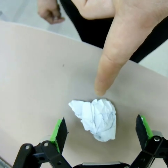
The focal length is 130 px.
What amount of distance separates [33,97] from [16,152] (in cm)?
11.7

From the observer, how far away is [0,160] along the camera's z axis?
0.648ft

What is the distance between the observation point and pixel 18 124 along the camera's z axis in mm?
200

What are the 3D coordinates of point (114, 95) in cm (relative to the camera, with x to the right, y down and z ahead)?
(4.3, 1.6, 17.8)

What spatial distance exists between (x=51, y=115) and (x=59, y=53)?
3.84 inches

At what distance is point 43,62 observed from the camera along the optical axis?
0.203 meters

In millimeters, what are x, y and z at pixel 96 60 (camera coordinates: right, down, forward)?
(19, -36, 188)

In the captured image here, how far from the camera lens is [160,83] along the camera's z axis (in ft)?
0.548

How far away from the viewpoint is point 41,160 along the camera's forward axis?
90 millimetres

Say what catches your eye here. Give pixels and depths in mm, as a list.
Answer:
- small white paper wad [96, 119]: 150 mm

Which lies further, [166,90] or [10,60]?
[10,60]

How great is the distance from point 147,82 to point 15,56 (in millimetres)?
233

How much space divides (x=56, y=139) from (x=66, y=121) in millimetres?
80

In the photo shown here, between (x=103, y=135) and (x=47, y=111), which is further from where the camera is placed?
(x=47, y=111)

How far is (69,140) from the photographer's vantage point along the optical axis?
181mm

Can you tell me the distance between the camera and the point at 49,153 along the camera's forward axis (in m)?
0.083

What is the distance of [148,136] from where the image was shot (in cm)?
9.5

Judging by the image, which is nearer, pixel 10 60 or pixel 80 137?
pixel 80 137
